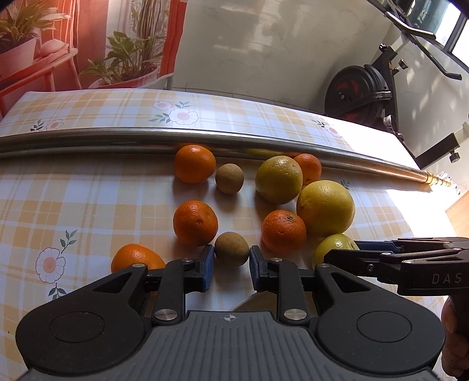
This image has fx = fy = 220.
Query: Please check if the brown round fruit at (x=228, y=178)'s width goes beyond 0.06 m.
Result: nope
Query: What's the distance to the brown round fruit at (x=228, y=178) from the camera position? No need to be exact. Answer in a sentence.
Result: The depth is 0.20 m.
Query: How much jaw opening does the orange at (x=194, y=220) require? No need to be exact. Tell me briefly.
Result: 0.03 m or so.
